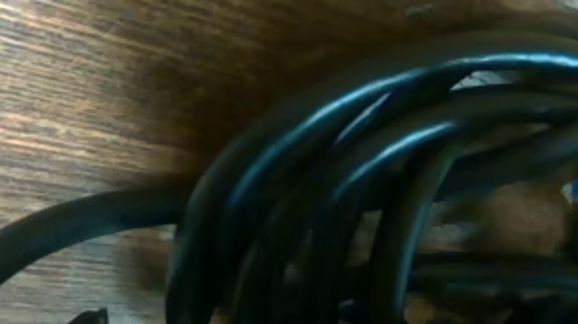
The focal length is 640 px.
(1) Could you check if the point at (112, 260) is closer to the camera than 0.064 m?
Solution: No.
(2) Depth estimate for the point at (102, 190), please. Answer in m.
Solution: Depth: 0.098 m.
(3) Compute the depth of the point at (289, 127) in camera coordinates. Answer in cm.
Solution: Roughly 8.2 cm.
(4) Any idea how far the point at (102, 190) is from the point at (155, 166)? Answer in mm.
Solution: Roughly 9 mm.
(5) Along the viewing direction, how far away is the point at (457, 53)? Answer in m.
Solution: 0.087 m.
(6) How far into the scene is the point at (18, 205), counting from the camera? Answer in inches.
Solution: Somewhere near 3.7 in.
